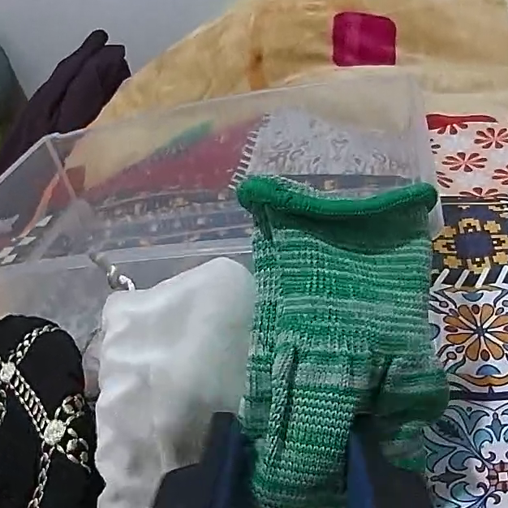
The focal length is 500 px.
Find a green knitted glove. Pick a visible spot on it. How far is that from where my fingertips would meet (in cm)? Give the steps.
Where the fingertips would meet: pixel (291, 448), depth ≈ 12.9 cm
Green knitted glove: pixel (339, 337), depth ≈ 11.4 cm
Forward = object depth - fingertip depth = 11.4 - 12.9 = -1.5 cm
Right of the fingertips ≈ 1.1 cm
Down from the fingertips ≈ -3.0 cm
Total distance = sqrt(forward^2 + right^2 + down^2) = sqrt((-1.5)^2 + 1.1^2 + (-3.0)^2) = 3.5 cm
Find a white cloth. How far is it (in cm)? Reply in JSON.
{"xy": [172, 347], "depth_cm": 12.7}
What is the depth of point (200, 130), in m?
0.298
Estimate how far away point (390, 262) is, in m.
0.127
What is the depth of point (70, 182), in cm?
33.3
